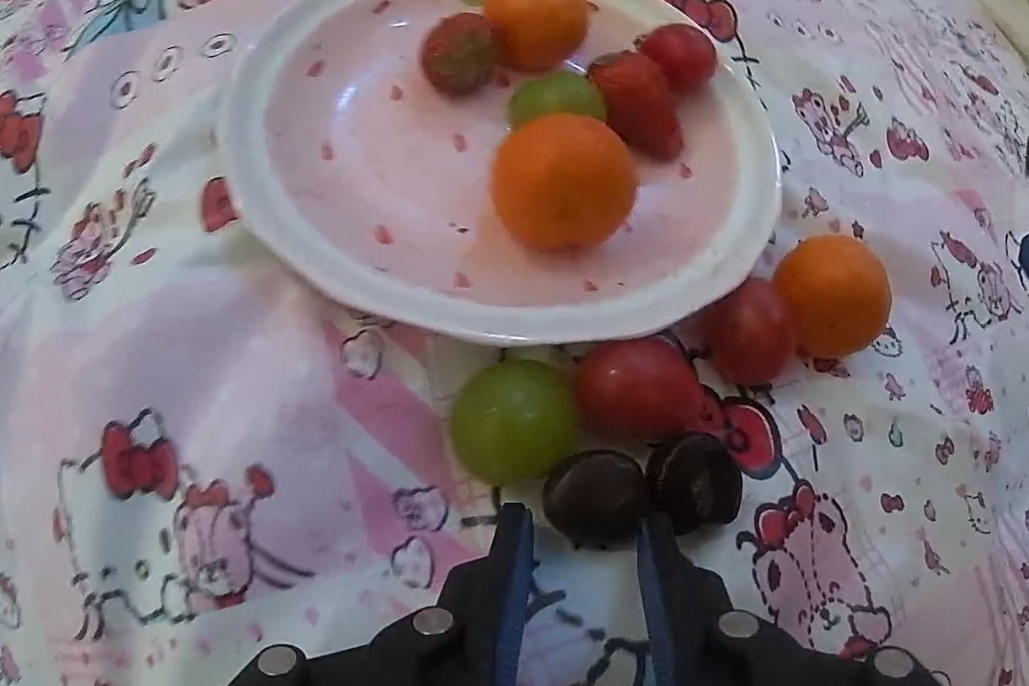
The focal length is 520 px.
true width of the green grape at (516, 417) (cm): 3.1
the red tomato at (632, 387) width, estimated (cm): 3.4
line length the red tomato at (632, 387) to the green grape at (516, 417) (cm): 3.0
